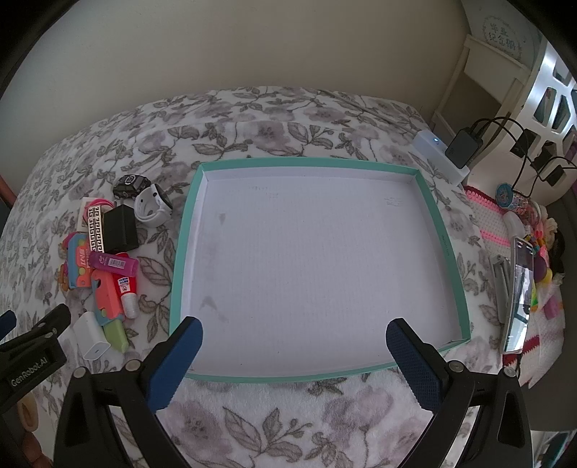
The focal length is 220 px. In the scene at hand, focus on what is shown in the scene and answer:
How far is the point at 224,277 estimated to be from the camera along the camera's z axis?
21.2cm

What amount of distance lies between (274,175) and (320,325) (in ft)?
0.608

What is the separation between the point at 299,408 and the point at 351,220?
206mm

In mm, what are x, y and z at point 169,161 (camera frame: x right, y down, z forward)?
(-189, -142, 282)

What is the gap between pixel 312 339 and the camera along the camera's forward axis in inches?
7.57

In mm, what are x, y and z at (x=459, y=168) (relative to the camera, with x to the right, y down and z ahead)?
(283, -144, 277)

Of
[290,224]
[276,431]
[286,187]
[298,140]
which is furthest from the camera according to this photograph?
[298,140]

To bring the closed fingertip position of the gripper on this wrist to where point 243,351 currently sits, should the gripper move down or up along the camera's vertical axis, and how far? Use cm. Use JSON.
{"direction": "down", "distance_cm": 5.3}

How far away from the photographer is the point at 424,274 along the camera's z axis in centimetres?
22.4

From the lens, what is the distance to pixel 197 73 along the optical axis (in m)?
0.359

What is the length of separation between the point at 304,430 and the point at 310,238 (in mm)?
196

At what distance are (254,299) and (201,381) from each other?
0.320 feet

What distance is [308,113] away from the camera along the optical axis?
0.341 metres

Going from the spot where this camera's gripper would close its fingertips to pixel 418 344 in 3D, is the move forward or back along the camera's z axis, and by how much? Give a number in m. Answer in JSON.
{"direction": "back", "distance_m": 0.054}

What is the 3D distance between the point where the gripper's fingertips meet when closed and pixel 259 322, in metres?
0.079

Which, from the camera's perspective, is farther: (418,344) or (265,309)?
(265,309)

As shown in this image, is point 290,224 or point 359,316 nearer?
point 359,316

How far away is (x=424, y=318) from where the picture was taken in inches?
8.00

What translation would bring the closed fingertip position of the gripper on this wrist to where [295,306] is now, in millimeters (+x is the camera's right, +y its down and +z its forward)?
(2, 13, 75)

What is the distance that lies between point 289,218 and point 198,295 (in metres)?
0.126

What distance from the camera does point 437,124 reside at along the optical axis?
43.0cm

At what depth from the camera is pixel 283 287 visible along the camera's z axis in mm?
211

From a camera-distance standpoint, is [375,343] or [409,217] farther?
[409,217]

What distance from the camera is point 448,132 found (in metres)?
0.393

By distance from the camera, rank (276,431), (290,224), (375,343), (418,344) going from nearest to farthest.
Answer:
(418,344), (276,431), (375,343), (290,224)

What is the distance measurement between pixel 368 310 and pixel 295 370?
91mm

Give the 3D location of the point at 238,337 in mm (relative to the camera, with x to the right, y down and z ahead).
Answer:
(-50, 77, 189)
